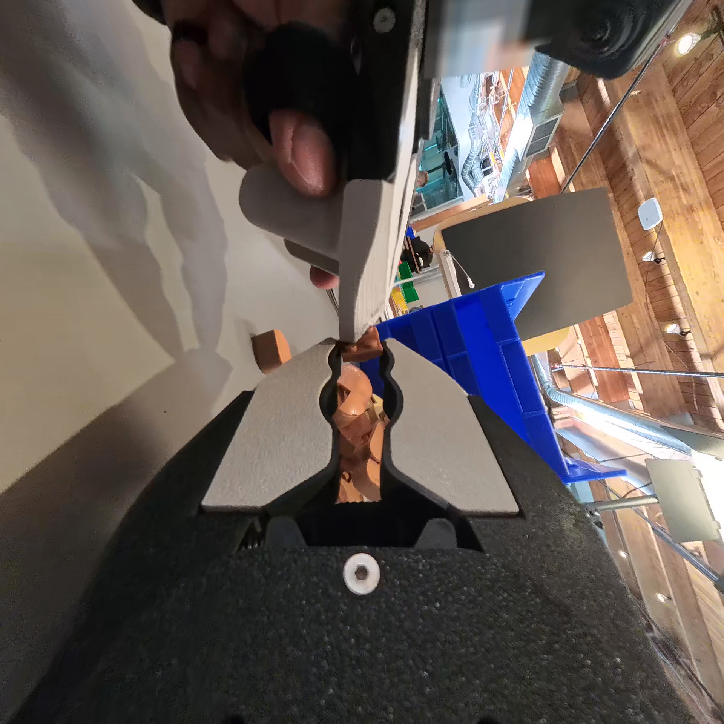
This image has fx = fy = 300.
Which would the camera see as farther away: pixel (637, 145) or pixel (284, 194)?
pixel (637, 145)
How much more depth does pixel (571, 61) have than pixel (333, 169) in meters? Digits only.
0.03
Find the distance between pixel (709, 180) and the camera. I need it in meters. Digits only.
2.65
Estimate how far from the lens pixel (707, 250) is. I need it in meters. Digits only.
2.70
